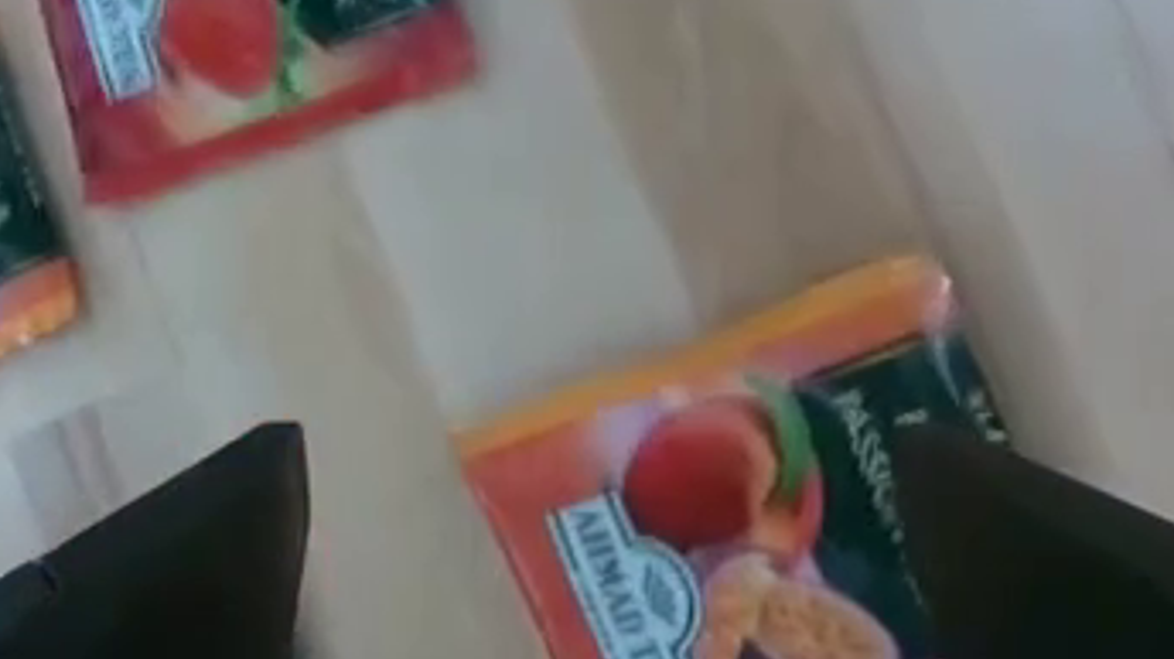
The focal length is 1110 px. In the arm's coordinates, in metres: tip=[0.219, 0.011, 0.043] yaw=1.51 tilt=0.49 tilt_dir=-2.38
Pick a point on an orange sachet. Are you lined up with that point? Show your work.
Orange sachet: pixel (745, 544)
Going straight down, the gripper lands at: (709, 386)
Gap right in the image ~ 0.005 m
Gap up in the image ~ -0.023 m
Image right, in the arm's axes = (cos(yaw), sin(yaw)) = (cos(1.51), sin(1.51)) = (0.061, 0.998)
Image up, in the arm's axes = (-sin(yaw), cos(yaw)) = (-0.998, 0.061)
Move = gap right * image right + gap up * image up = 0.005 * (0.061, 0.998) + (-0.023) * (-0.998, 0.061) = (0.023, 0.004) m
Goal = tip + move = (0.219, 0.011) + (0.023, 0.004) = (0.242, 0.015) m
Length of the move = sqrt(0.023**2 + 0.004**2) = 0.023 m
Lined up (within 0.02 m)? 0.023 >= 0.02, so no
